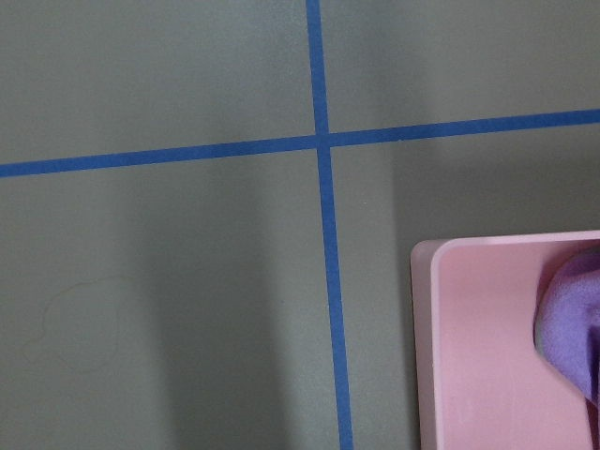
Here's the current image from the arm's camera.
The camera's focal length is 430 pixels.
<question>Check whether the distance from the camera to the surface at column 233, row 286 exceeds 70 cm.
[A] Yes
[B] No</question>
<answer>B</answer>
<question>From the camera, how far is the surface at column 514, row 436?
[A] 83.7 cm
[B] 51.9 cm
[C] 32.1 cm</question>
<answer>C</answer>
<question>What's the z-distance of the surface at column 313, row 50 from the camera?
[A] 70.1 cm
[B] 32.0 cm</question>
<answer>B</answer>
